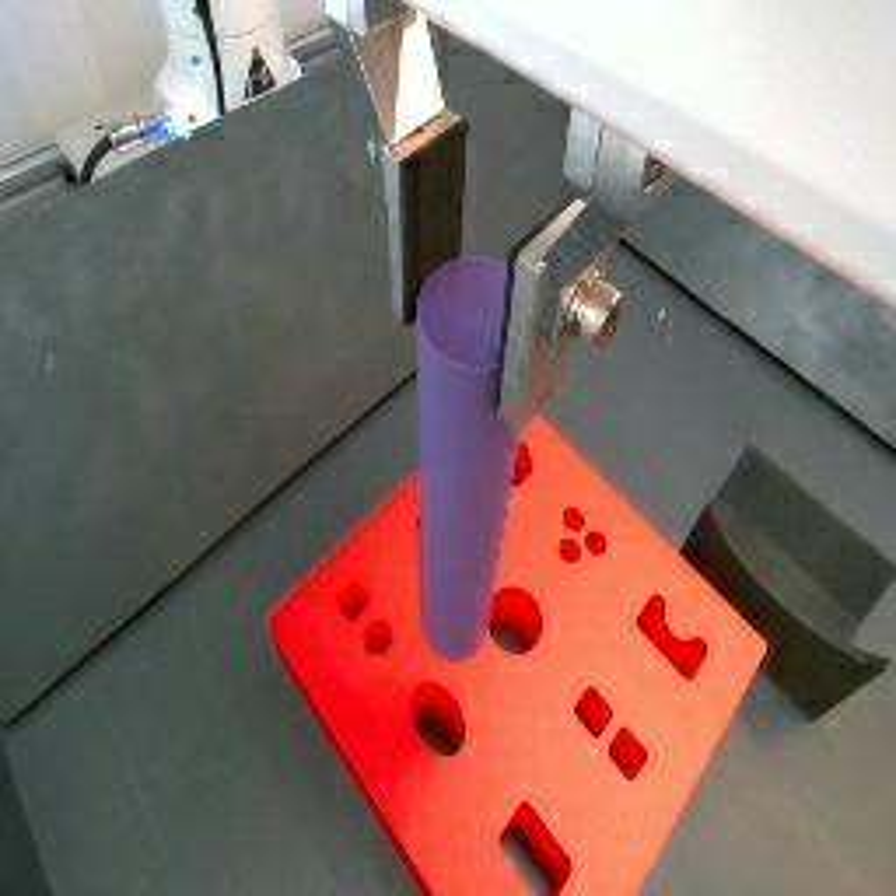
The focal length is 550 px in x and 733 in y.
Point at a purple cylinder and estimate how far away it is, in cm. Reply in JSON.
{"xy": [467, 453], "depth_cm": 16.6}
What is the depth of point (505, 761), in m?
0.312
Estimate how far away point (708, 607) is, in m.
0.360
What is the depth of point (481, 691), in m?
0.330
